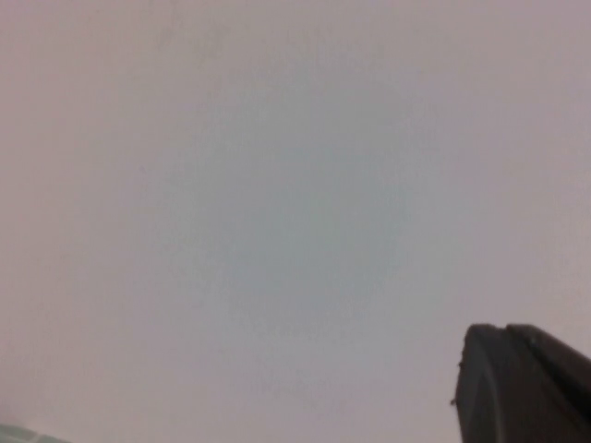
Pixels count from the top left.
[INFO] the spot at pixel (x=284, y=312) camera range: 405 mm.
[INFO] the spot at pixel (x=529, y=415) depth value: 78 mm.
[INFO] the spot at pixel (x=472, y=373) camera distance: 108 mm.
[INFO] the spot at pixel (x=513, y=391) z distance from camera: 85 mm.
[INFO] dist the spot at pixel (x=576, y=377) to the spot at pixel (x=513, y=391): 14 mm.
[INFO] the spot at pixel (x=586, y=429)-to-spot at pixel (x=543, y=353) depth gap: 23 mm.
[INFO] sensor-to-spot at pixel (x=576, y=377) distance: 90 mm.
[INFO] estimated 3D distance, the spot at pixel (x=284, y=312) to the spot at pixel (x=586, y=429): 334 mm.
